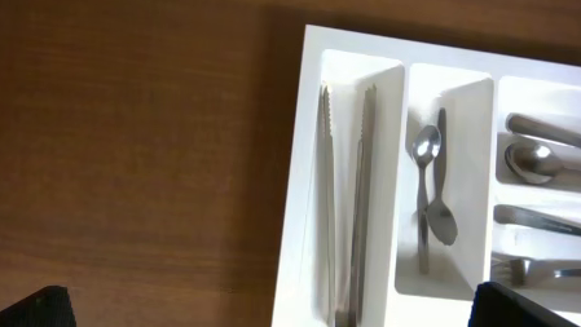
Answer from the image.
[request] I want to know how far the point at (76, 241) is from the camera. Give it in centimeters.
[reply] About 36.6 centimeters.
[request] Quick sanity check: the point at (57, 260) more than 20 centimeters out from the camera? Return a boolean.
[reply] True
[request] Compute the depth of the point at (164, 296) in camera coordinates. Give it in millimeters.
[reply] About 370 millimeters.
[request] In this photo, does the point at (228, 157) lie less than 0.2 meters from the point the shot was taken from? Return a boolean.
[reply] False
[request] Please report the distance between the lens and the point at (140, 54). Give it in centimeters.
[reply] About 39.2 centimeters.
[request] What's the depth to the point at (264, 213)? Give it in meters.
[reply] About 0.390 meters.
